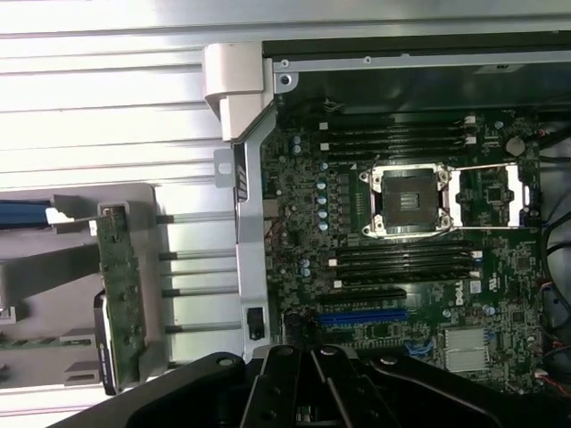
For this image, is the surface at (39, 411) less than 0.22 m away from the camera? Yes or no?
no
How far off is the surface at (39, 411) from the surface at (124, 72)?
Approximately 0.375 m.
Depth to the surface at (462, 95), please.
Depth: 0.312 m.
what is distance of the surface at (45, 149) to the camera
Estimated at 0.369 m.
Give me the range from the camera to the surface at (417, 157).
0.359 m or so.
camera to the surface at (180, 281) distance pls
I'd estimate 0.377 m.
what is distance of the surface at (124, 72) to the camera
Looks like 0.368 m.
